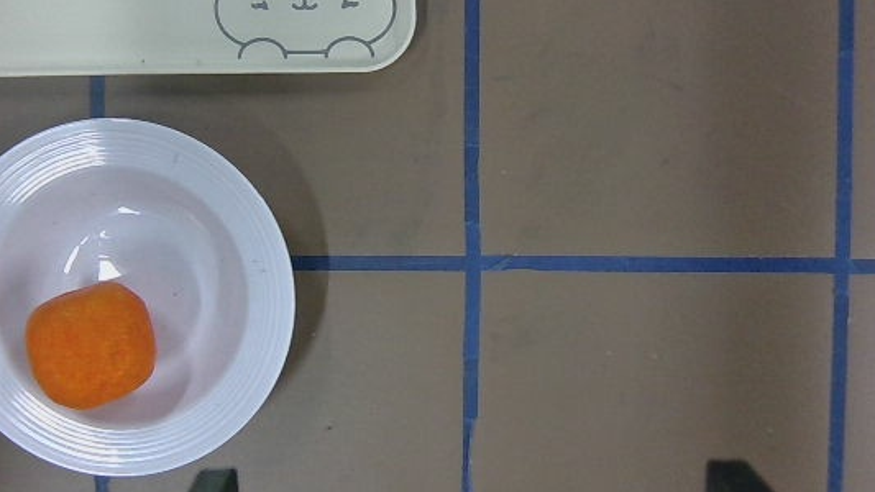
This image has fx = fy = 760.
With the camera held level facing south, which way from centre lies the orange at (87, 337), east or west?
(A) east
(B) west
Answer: A
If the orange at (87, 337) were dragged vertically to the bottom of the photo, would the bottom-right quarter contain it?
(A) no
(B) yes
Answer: A
